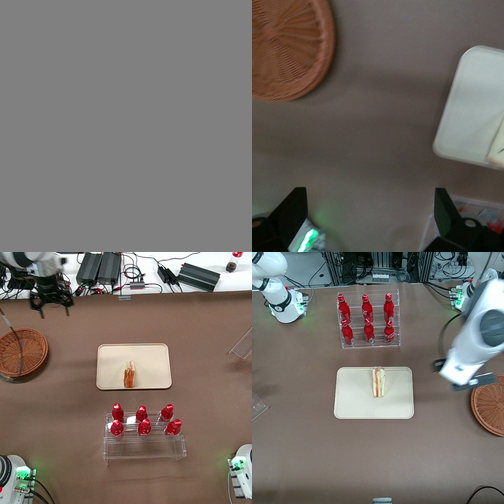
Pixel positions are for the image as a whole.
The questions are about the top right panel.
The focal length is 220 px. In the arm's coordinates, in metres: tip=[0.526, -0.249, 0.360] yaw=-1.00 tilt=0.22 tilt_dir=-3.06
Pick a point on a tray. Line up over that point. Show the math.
Tray: pixel (487, 90)
Where the gripper would land: (398, 88)
Offset right in the image ≈ 0.197 m
Offset up in the image ≈ -0.002 m
Image right, in the arm's axes = (cos(yaw), sin(yaw)) = (cos(-1.00), sin(-1.00)) = (0.540, -0.841)
Image up, in the arm's axes = (-sin(yaw), cos(yaw)) = (0.841, 0.540)
Move = offset right · image right + offset up · image up = 0.197 · (0.540, -0.841) + (-0.002) · (0.841, 0.540) = (0.105, -0.167) m
New position = tip + move = (0.526, -0.249) + (0.105, -0.167) = (0.631, -0.416) m
Length of the move = √(0.105² + (-0.167)²) = 0.197 m
Already lined up (within 0.02 m)? 0.197 ≥ 0.02, so no
